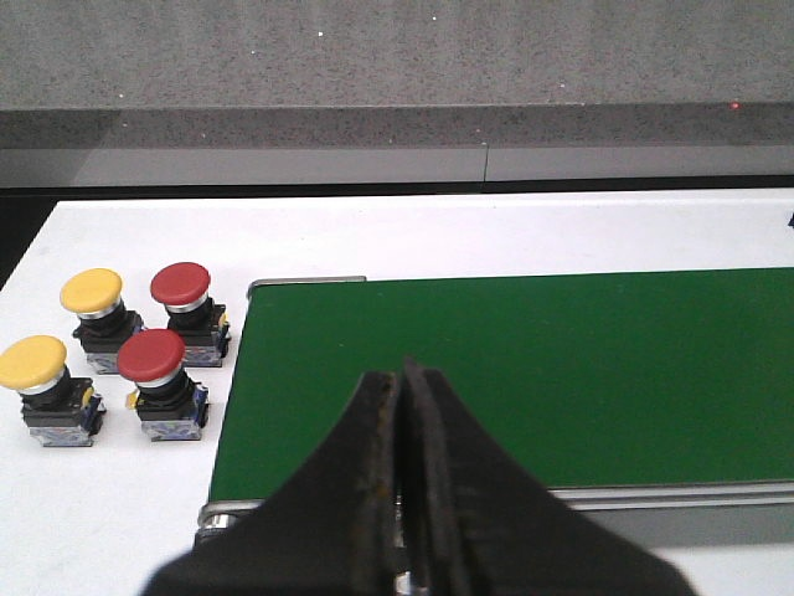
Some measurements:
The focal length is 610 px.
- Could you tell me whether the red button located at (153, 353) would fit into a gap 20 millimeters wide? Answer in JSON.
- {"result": false}
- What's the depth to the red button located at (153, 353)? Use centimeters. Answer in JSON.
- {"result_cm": 35.6}
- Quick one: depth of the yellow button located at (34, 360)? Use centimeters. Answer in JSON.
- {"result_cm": 35.3}
